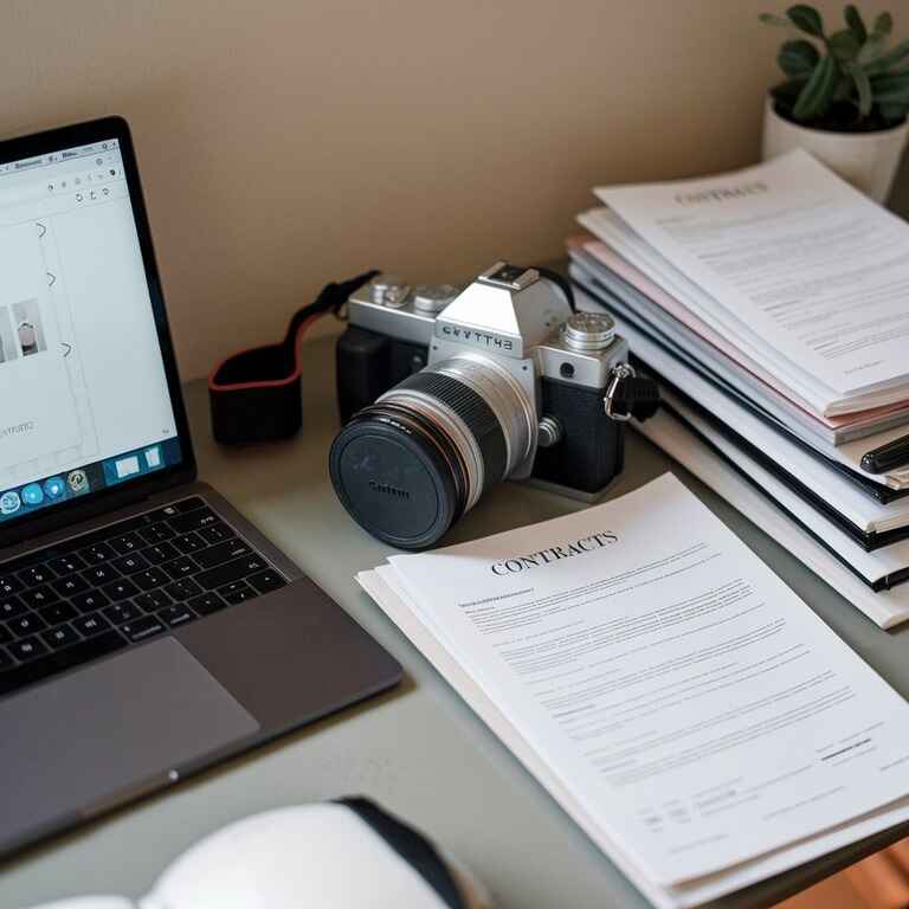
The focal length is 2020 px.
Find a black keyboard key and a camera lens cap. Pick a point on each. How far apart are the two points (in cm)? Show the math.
Black keyboard key: at (231, 572), depth ≈ 91.3 cm
Camera lens cap: at (394, 482), depth ≈ 92.7 cm
Offset across the image ≈ 8.4 cm
Depth offset = 92.7 - 91.3 = 1.4 cm
Straight-line distance = sqrt(offset across the image^2 + depth offset^2) = sqrt(8.4^2 + 1.4^2) = 8.5 cm
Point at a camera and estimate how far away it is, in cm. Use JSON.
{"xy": [476, 399], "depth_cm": 94.1}
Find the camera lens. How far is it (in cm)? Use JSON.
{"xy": [431, 450], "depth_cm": 91.0}
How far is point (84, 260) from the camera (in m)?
0.913
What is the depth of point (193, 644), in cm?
87.2
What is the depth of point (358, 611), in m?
0.908
